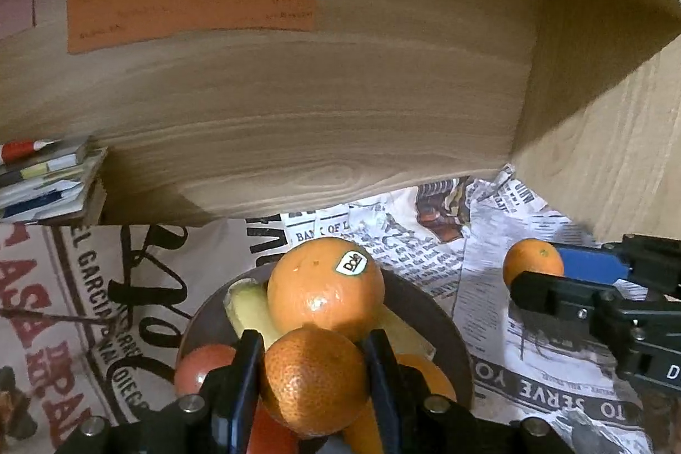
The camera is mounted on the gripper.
The mandarin width?

roughly 3.2 cm

How far does the mandarin lie from the point of view of this shot?

roughly 9.3 cm

So how far is the banana located at x=249, y=319 from the dark plate located at x=447, y=339?

roughly 14.0 cm

